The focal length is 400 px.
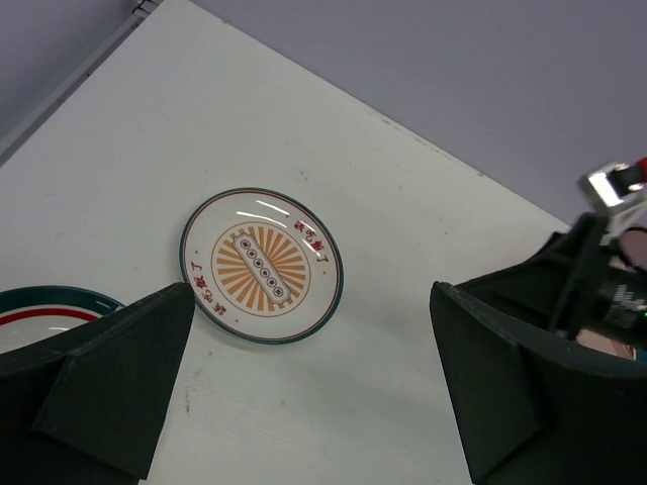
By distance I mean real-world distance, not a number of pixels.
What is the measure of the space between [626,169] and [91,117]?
1.782 feet

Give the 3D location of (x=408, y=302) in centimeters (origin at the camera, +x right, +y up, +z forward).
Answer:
(11.6, -7.7, 55.3)

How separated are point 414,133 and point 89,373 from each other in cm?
74.5

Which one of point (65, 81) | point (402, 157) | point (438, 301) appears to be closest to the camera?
point (438, 301)

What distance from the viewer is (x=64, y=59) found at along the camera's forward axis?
486 mm

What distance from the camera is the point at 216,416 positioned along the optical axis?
1.227ft

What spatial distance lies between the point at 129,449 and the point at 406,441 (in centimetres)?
41.6

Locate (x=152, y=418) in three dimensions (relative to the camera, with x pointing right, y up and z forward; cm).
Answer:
(-5.1, -5.0, 11.5)

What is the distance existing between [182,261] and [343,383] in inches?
8.83

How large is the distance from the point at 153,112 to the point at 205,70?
4.91 inches

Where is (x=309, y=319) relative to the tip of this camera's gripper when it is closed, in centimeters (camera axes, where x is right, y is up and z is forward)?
(-1.3, -6.7, 30.9)

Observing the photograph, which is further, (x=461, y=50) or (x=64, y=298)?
(x=461, y=50)

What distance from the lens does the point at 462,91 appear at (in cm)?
68.3

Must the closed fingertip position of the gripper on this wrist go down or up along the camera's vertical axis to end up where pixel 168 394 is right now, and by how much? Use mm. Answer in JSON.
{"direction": "down", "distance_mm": 31}

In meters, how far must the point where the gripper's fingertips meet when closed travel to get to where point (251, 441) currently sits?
0.291

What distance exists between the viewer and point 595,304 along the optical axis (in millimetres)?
290

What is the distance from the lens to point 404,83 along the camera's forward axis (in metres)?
0.689

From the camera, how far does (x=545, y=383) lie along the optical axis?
7.2 centimetres

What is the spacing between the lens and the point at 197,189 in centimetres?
48.2

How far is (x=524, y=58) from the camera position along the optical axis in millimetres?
622

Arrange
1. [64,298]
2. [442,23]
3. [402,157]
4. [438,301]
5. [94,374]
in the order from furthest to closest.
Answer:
[402,157]
[442,23]
[64,298]
[438,301]
[94,374]

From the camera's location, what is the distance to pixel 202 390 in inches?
14.97

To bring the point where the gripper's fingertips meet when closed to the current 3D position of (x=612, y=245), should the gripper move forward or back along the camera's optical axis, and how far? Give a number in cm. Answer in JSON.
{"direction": "forward", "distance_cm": 14.2}

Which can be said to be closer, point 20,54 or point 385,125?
point 20,54

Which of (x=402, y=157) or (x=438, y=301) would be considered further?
(x=402, y=157)

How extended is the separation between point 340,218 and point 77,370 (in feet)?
1.625

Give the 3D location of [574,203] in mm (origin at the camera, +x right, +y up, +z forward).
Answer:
(528, 94, 831)
